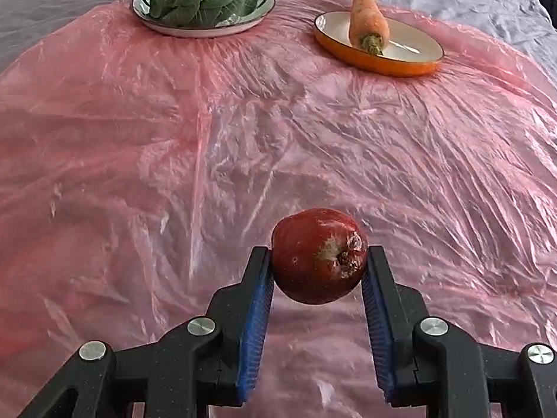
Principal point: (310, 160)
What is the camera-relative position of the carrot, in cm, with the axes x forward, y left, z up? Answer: (39.5, -6.4, 14.7)
